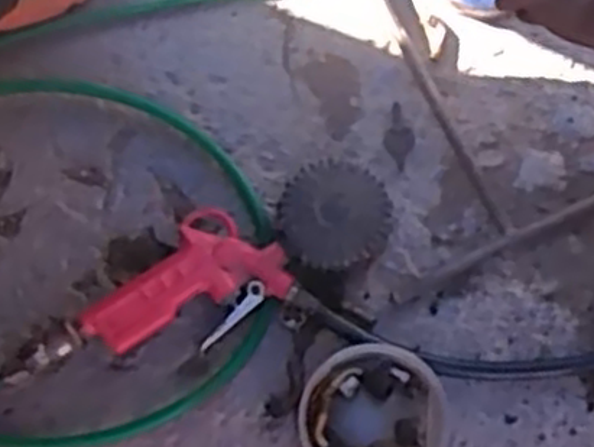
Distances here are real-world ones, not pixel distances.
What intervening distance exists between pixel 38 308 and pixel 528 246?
0.31 metres

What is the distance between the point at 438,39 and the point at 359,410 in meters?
0.26

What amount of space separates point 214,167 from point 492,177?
0.18 meters

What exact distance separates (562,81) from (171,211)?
0.28 m

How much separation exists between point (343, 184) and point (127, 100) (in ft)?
0.52

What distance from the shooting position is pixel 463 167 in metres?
0.64

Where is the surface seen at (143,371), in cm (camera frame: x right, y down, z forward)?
(-9.4, 9.0, 60.7)

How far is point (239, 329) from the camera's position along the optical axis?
60.6 cm

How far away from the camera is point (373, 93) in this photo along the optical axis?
0.66 meters

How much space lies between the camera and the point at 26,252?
0.63 m

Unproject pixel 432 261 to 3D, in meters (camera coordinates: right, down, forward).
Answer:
(0.087, 0.024, 0.625)

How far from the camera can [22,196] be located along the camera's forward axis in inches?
25.16

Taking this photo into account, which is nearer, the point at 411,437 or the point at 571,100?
the point at 411,437

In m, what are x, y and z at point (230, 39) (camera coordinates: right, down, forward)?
(-0.046, -0.126, 0.671)

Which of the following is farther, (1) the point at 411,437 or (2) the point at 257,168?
(2) the point at 257,168

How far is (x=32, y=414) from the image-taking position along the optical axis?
1.969 ft

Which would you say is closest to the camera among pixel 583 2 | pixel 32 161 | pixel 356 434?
pixel 583 2

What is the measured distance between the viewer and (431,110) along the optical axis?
655mm

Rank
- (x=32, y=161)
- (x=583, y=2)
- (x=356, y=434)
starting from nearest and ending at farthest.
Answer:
(x=583, y=2), (x=356, y=434), (x=32, y=161)

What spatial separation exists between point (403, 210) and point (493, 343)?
10.2 cm

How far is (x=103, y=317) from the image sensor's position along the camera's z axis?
59.6 centimetres

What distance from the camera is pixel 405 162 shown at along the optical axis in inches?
25.46

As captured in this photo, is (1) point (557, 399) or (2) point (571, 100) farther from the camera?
(2) point (571, 100)
